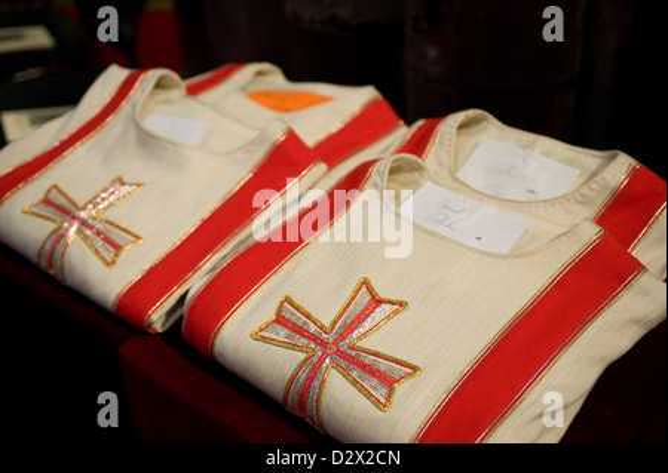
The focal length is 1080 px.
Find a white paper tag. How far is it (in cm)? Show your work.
Pixel: (463, 218)
Endpoints: (407, 200), (518, 237)
Apparent span = sqrt((518 - 407)^2 + (237 - 200)^2) = 117 px
Actual span: about 10.3 cm
Depth = focal length * actual span / apparent span = 1080 * 10.3 / 117 = 95.1 cm
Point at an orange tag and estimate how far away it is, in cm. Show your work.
Pixel: (287, 100)
Endpoints: (248, 97), (330, 100)
Apparent span = sqrt((330 - 248)^2 + (100 - 97)^2) = 82 px
Actual span: about 9.0 cm
Depth = focal length * actual span / apparent span = 1080 * 9.0 / 82 = 118.5 cm
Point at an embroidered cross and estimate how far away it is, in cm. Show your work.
Pixel: (337, 350)
Endpoints: (254, 338), (419, 368)
Apparent span = sqrt((419 - 254)^2 + (368 - 338)^2) = 168 px
Actual span: about 13.5 cm
Depth = focal length * actual span / apparent span = 1080 * 13.5 / 168 = 86.8 cm
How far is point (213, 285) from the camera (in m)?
0.943
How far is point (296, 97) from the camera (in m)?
1.199
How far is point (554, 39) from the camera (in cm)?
136.1
